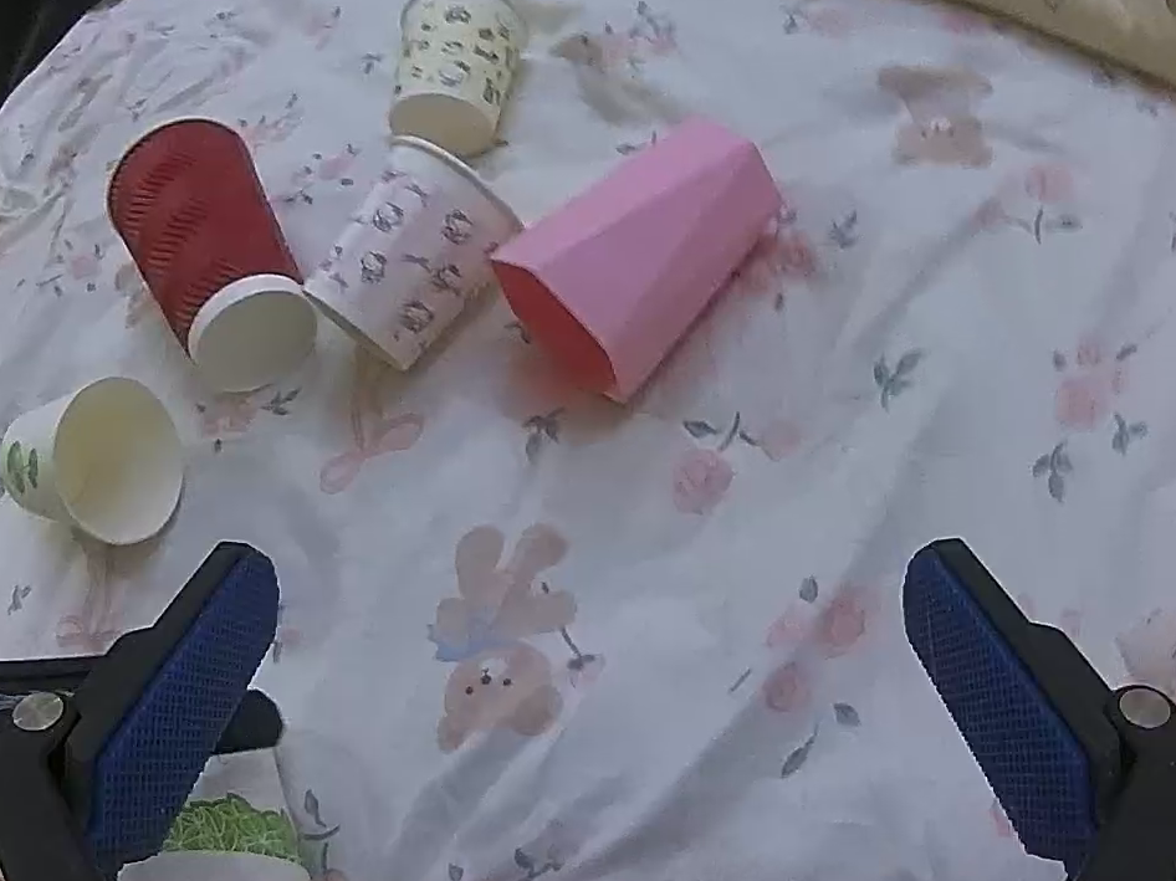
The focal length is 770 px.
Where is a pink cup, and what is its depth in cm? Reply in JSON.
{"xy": [609, 281], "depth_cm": 24.2}
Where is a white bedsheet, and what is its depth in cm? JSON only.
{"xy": [1052, 314], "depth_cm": 22.8}
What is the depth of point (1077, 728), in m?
0.061
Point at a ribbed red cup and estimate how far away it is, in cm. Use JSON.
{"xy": [188, 208], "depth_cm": 31.3}
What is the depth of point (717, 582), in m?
0.226
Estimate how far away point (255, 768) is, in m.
0.206
